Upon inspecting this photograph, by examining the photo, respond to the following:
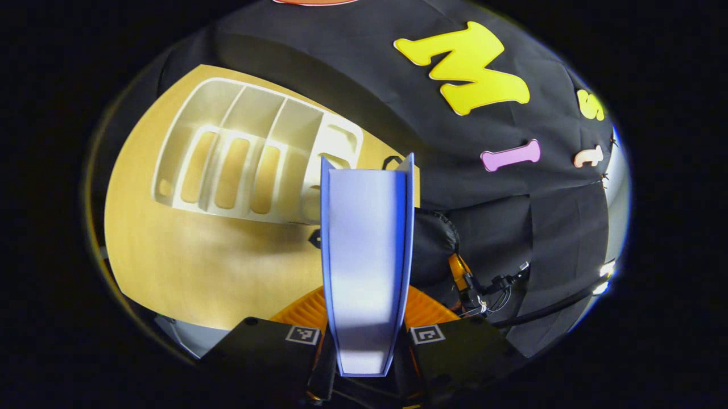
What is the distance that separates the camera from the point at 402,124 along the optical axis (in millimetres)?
544

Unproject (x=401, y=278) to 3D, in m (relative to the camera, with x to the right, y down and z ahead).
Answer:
(0.020, 0.042, 0.084)

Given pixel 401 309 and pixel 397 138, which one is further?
pixel 397 138

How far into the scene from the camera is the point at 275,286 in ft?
1.115

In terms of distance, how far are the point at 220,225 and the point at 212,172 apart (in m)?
0.124

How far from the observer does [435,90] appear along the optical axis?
1.205ft

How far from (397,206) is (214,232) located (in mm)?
364

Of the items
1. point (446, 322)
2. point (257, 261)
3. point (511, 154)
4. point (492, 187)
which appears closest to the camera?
point (446, 322)

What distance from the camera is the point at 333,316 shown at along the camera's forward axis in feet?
0.272

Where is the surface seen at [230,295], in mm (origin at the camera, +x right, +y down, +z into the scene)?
(-281, 213, 260)

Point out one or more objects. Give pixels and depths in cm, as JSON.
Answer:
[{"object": "white bookshelf", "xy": [250, 159], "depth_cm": 32.8}, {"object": "blue book", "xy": [364, 255], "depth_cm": 8.3}]

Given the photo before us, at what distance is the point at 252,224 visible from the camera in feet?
1.074

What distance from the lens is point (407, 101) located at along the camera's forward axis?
0.433 meters

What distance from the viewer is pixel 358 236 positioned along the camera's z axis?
0.269ft

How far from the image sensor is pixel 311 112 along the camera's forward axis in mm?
267

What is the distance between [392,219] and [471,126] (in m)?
0.601

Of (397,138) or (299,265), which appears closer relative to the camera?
(299,265)

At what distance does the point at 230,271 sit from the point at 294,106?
37.7 cm
